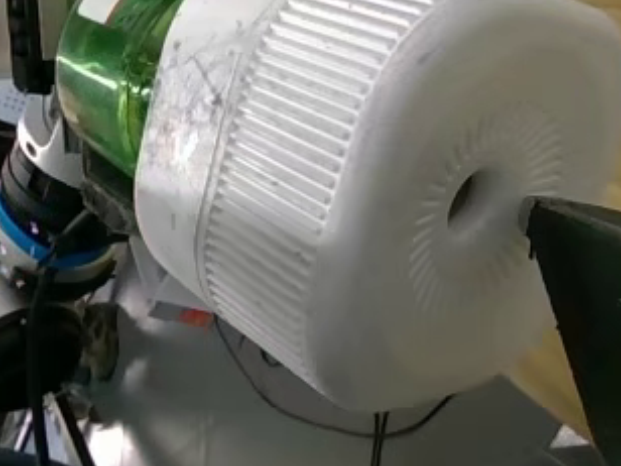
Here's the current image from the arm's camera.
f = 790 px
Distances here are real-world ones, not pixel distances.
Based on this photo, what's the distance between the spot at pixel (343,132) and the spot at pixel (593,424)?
Roughly 0.043 m in a straight line.
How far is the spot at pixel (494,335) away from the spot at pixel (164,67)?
0.062 m or so.
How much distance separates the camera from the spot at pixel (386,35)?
Approximately 0.092 m.
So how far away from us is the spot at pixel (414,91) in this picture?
About 0.091 m.
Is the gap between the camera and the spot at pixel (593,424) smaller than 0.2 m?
Yep
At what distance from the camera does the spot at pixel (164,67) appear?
Looks like 0.111 m.
